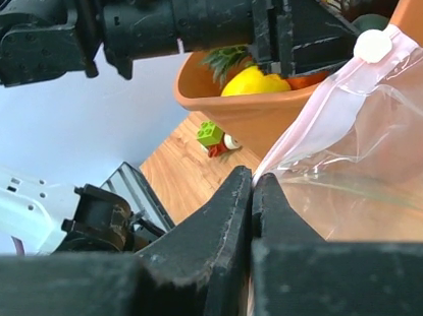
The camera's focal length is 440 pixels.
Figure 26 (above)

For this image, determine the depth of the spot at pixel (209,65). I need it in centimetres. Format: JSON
{"value_cm": 51.4}

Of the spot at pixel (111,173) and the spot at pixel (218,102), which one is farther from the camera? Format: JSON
{"value": "spot at pixel (111,173)"}

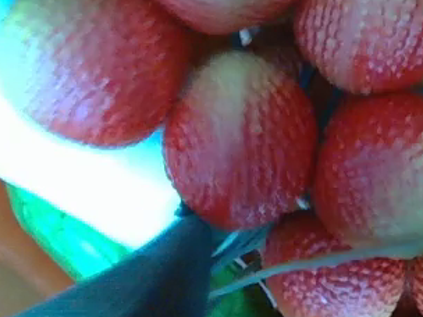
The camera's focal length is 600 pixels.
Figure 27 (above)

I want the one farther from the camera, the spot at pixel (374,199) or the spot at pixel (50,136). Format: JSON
{"value": "spot at pixel (50,136)"}

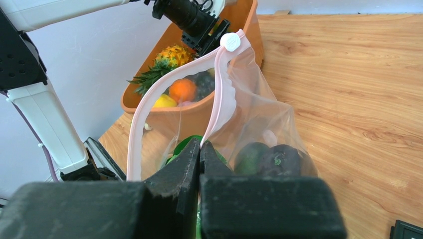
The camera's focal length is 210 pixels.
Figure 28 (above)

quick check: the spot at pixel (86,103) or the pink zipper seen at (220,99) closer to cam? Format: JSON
{"value": "pink zipper seen at (220,99)"}

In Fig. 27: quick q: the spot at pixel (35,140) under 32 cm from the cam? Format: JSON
{"value": true}

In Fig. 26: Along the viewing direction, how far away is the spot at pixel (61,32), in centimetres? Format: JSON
{"value_cm": 30.3}

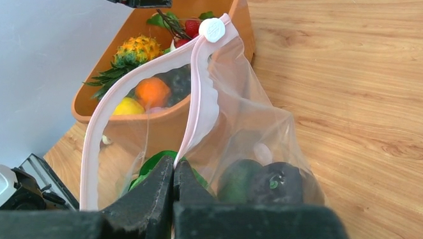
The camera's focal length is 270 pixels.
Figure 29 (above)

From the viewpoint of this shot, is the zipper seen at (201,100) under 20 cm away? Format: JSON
{"value": true}

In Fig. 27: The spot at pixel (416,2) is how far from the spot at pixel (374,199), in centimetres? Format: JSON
{"value_cm": 3.8}

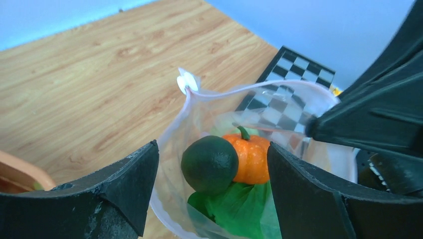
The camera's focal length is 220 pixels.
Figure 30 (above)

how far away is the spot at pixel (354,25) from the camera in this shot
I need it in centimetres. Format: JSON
{"value_cm": 54.4}

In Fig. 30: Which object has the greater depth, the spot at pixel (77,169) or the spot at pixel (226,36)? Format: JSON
{"value": "spot at pixel (226,36)"}

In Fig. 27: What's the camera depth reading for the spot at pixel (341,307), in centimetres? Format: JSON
{"value_cm": 12.4}

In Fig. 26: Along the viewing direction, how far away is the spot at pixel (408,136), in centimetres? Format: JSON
{"value_cm": 18.1}

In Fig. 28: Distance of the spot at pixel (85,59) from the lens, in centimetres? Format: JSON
{"value_cm": 69.2}

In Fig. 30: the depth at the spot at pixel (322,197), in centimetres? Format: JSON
{"value_cm": 7.5}

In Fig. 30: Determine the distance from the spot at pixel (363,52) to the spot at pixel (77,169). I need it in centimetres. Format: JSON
{"value_cm": 70.7}

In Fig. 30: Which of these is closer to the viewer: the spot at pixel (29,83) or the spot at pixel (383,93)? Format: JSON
{"value": "spot at pixel (383,93)"}

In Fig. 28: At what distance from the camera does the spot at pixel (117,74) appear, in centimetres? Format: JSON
{"value_cm": 77.3}

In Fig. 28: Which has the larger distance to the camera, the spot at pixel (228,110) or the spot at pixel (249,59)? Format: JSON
{"value": "spot at pixel (249,59)"}

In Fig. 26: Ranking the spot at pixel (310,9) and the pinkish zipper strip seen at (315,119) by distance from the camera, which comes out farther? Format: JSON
{"value": "spot at pixel (310,9)"}

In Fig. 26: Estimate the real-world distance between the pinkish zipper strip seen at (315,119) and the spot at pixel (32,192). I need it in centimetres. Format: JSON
{"value_cm": 38.4}

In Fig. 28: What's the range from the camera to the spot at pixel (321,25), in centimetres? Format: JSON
{"value_cm": 60.1}

